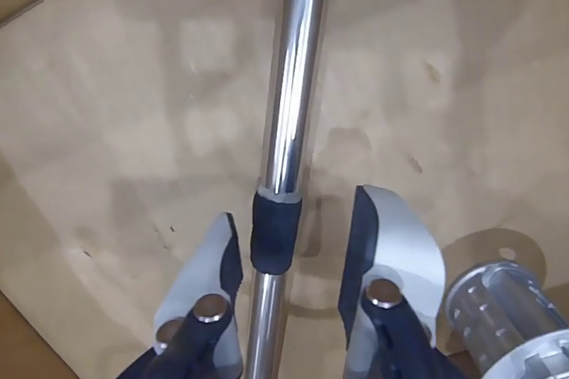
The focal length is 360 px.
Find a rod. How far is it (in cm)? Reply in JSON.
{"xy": [295, 59], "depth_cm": 12.4}
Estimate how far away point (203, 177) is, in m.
0.15
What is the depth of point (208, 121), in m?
0.14
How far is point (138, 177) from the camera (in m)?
0.15
